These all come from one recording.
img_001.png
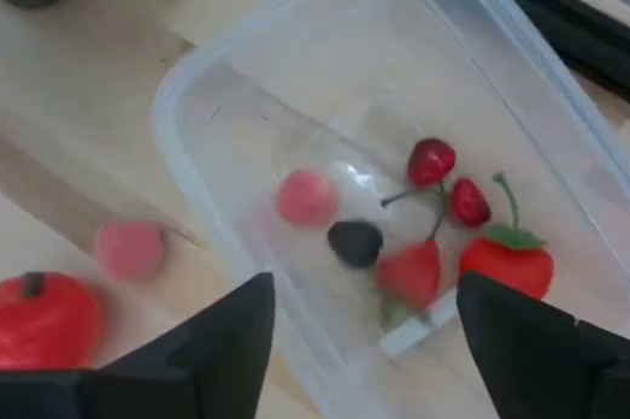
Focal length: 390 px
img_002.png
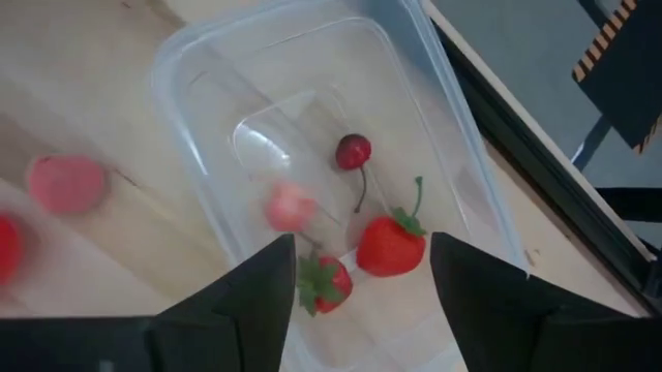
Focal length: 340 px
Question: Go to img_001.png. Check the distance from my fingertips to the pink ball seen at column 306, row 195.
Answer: It measures 10.4 centimetres.

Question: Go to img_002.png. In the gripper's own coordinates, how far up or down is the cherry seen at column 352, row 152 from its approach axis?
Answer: Estimate: 0.1 centimetres up.

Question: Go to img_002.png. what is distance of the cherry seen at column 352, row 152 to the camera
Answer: I'd say 21.6 centimetres.

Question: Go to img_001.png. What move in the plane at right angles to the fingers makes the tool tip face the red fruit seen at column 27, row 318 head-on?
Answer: It needs 14.3 centimetres to the left and 4.4 centimetres down.

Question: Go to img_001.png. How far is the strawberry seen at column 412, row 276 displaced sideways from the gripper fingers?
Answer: About 3.2 centimetres to the right, I think.

